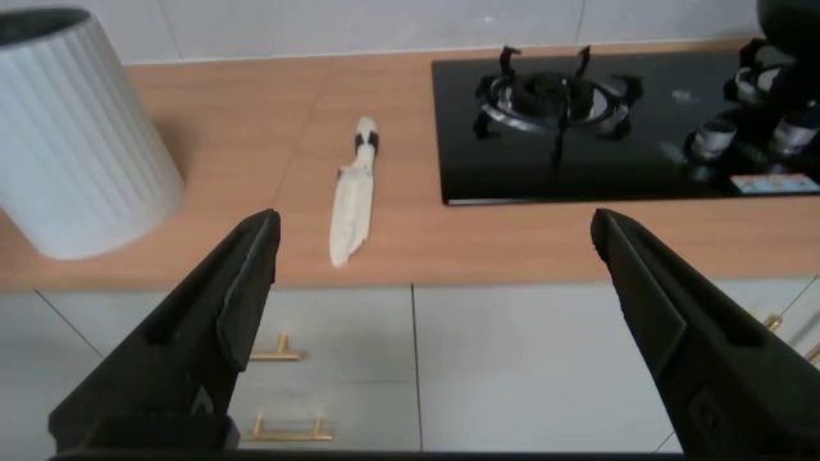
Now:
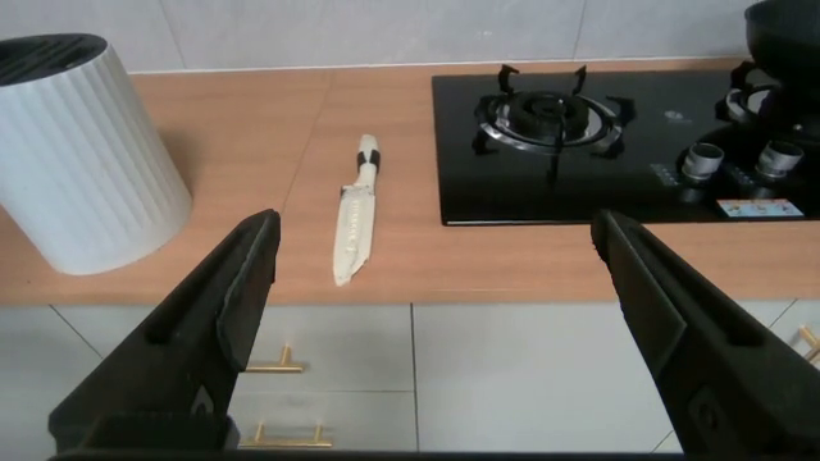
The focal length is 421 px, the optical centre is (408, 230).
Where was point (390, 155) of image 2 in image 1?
[389, 137]
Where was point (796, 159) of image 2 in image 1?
[812, 133]
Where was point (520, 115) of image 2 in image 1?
[523, 96]
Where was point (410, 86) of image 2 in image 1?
[410, 71]
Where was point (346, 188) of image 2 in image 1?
[343, 170]
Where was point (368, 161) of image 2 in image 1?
[366, 143]
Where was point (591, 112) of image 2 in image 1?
[596, 92]
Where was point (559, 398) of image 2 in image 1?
[566, 388]
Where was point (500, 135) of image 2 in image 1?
[502, 116]
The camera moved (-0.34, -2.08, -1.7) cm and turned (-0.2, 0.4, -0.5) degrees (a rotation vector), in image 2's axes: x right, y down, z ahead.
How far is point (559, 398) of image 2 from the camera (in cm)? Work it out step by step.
Same point in image 1: (566, 388)
Lens distortion: small
Corrected for the turn = (566, 388) rotated by (0.2, -0.4, 0.5) degrees = (561, 387)
Disparity in y = 387 − 398 = -11 px
Pixels from centre = 387 − 230 = 157 px
Depth = (focal length × move down − pixels from centre × move ahead) / disparity = (421 × (-2.08) − 157 × (-1.7)) / (-11) = (-875.68 − (-266.9)) / (-11) = -608.78 / (-11) = 55.3 cm
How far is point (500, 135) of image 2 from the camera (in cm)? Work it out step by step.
Same point in image 1: (502, 116)
Lens distortion: small
Corrected for the turn = (502, 116) rotated by (0.2, -0.4, 0.5) degrees = (500, 115)
Disparity in y = 115 − 135 = -20 px
Pixels from centre = 115 − 230 = -115 px
Depth = (focal length × move down − pixels from centre × move ahead) / disparity = (421 × (-2.08) − (-115) × (-1.7)) / (-20) = (-875.68 − 195.5) / (-20) = -1071.18 / (-20) = 53.6 cm
